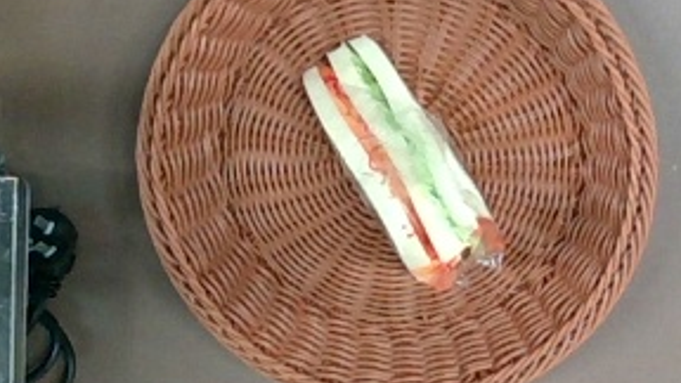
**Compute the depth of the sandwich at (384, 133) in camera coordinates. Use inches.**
~19.1 inches

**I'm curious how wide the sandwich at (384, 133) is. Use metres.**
~0.052 metres

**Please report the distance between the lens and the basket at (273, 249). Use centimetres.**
~58.0 centimetres

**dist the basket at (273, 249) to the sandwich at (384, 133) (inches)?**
~5.4 inches

